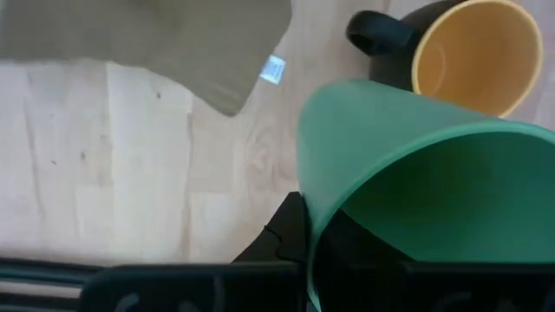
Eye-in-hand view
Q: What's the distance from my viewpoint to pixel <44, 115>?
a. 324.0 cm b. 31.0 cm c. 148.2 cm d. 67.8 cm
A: b.
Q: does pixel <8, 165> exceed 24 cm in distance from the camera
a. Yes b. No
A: a.
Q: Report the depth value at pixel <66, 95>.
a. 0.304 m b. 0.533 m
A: a.
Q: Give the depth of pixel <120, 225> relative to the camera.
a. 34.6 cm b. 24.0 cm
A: a.
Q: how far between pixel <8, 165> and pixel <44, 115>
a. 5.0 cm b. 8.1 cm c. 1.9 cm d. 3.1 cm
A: b.
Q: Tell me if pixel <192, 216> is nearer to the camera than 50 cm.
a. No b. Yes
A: b.
